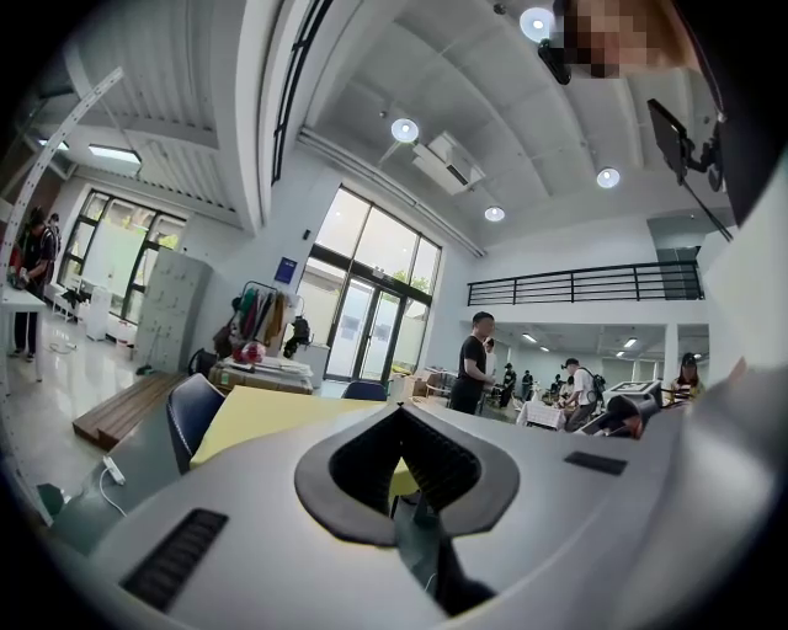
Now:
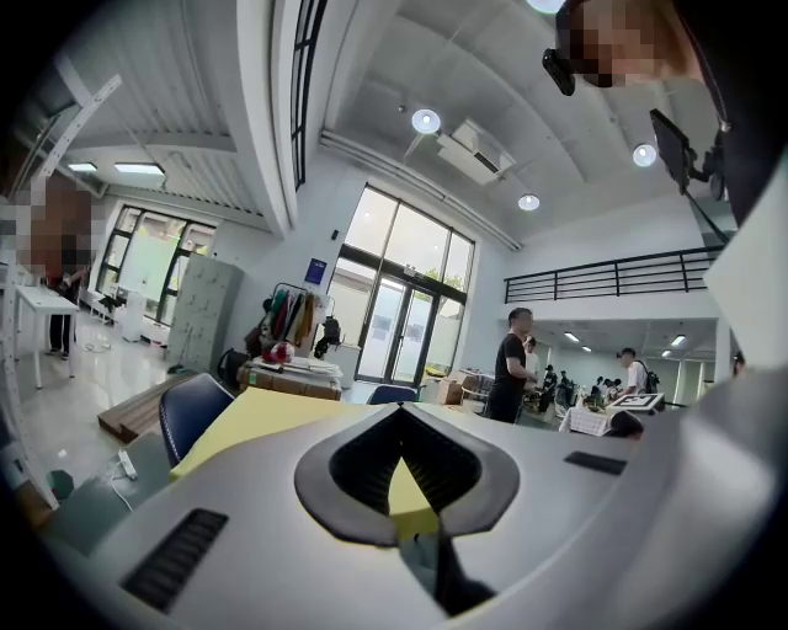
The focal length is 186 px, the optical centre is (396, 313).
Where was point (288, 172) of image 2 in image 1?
[266, 170]
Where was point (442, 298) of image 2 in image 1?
[409, 299]
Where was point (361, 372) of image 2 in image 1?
[329, 371]
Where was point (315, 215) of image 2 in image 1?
[287, 213]
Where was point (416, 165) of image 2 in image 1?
[391, 171]
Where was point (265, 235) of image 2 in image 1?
[235, 231]
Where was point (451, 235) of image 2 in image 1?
[419, 240]
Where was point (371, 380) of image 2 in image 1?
[339, 379]
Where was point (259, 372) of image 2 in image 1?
[230, 372]
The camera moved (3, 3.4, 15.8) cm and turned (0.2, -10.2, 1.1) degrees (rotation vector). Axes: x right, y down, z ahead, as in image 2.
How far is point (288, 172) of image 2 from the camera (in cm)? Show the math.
In image 1: (266, 170)
Lens distortion: too large to triangulate
Depth ≈ 179.5 cm
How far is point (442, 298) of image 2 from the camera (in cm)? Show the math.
In image 1: (409, 299)
Lens distortion: small
With the camera's turn undone = (409, 299) rotated by (-0.2, 10.2, -1.1) degrees = (443, 299)
Parallax in x = 443 - 442 = 1 px, too small to triangulate
Depth ≈ 471.6 cm
